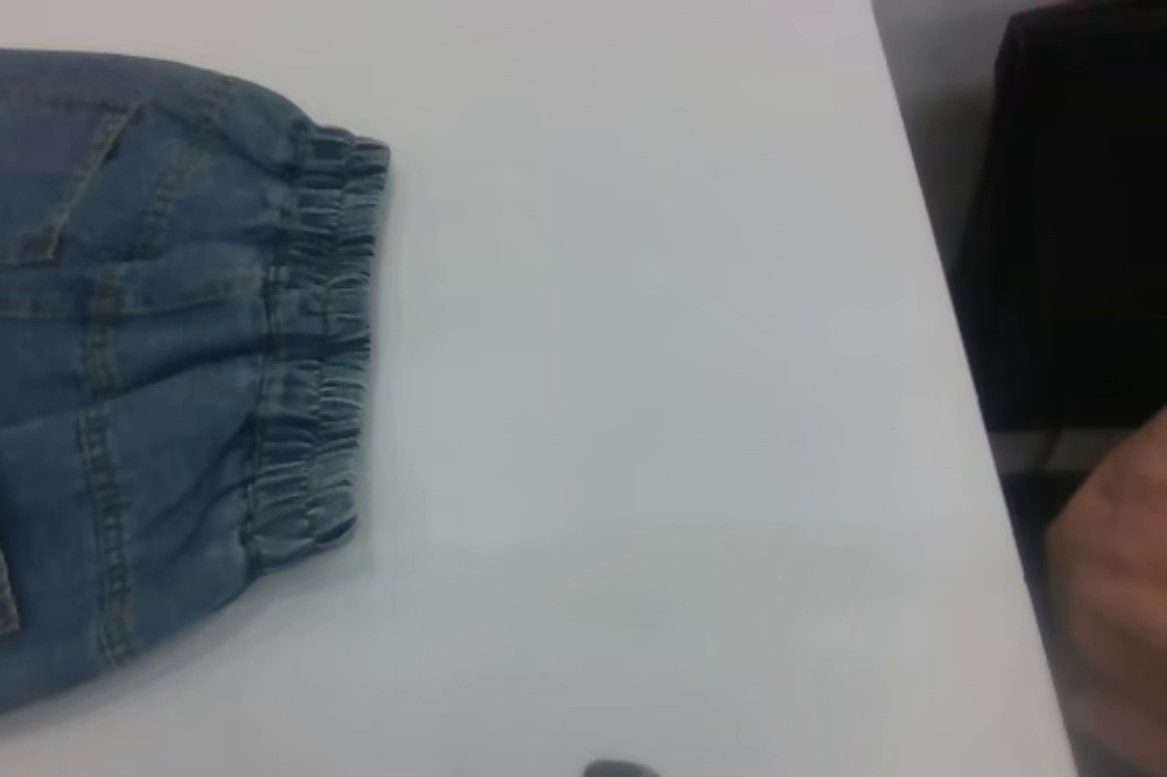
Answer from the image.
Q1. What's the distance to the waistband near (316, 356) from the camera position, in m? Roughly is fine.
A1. About 0.51 metres

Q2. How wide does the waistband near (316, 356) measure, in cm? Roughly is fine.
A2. About 4 centimetres

